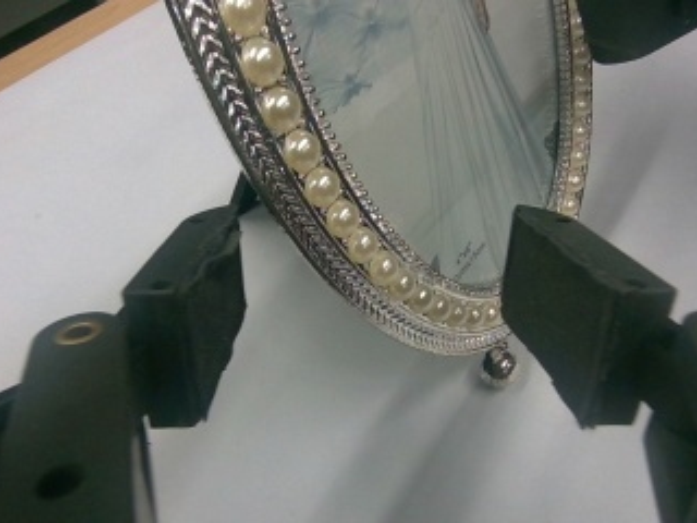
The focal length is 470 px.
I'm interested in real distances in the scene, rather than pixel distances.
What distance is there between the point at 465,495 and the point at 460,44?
0.117 m

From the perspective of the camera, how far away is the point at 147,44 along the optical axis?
1.036ft

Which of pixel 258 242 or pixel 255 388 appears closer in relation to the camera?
pixel 255 388

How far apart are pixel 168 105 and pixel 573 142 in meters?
0.216

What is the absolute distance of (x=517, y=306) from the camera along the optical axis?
0.324 ft

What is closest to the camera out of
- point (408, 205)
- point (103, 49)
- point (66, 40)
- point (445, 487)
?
point (408, 205)

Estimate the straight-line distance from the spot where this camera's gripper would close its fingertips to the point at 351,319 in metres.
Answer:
0.066

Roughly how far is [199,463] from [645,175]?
7.91 inches

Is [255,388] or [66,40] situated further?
[66,40]

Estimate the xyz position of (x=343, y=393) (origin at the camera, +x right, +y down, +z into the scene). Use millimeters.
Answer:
(-2, 42, 151)

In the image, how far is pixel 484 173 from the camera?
12.4 cm

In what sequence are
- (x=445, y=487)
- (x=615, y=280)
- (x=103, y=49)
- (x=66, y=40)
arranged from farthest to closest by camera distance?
(x=66, y=40) → (x=103, y=49) → (x=445, y=487) → (x=615, y=280)

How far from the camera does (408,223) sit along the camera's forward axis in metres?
0.102

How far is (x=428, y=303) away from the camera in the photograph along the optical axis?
0.103 meters

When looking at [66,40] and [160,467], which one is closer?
[160,467]

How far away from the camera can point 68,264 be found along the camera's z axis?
19.9 cm

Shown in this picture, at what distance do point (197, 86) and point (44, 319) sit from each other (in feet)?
0.525

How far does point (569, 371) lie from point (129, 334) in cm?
7.5

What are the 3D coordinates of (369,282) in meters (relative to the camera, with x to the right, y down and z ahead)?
(0.004, 0.004, 0.093)

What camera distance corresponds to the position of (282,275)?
183mm

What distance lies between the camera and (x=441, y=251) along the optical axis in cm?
10.9

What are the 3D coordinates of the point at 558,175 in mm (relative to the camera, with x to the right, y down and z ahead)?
(64, -26, 145)

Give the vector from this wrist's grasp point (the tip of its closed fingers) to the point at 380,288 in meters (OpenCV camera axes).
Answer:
(0.003, 0.010, -0.013)

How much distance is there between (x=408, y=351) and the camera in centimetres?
15.8

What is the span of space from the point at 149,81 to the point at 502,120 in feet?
0.775

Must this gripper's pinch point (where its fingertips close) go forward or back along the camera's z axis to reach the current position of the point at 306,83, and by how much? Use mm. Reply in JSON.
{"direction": "back", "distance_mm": 27}

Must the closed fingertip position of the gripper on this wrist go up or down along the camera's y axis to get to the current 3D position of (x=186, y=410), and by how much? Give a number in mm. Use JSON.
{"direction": "down", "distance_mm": 29}
